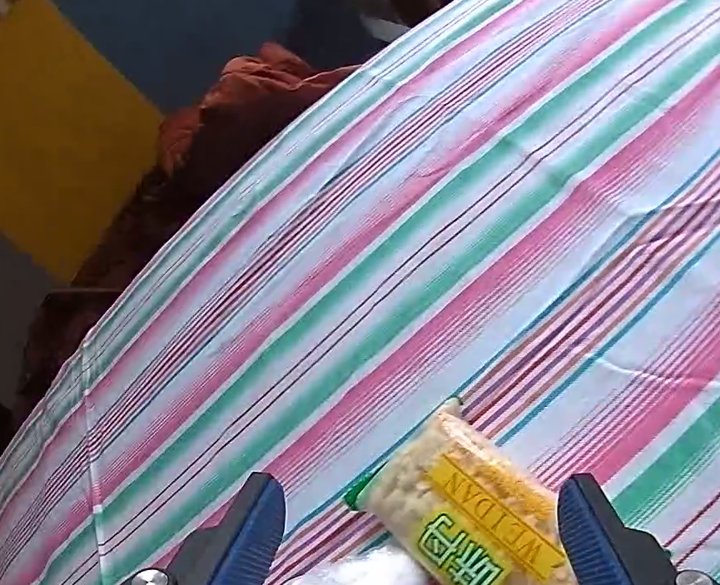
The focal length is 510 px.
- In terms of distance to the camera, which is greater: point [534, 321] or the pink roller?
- I can't answer that: there isn't a pink roller in the photo.
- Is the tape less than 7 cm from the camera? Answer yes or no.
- I don't see any tape in this image.
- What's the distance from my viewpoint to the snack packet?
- 14.7 cm
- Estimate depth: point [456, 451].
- 17.3 cm
